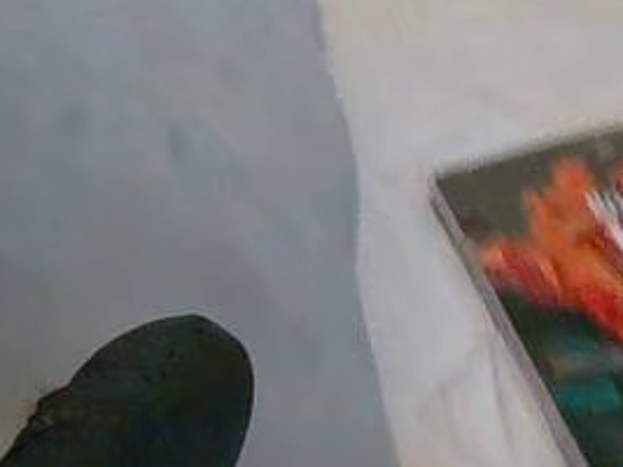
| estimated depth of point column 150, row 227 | 21cm |
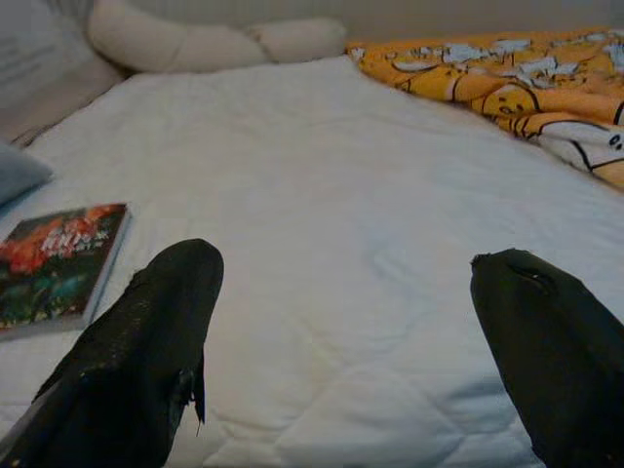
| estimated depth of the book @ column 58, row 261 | 45cm |
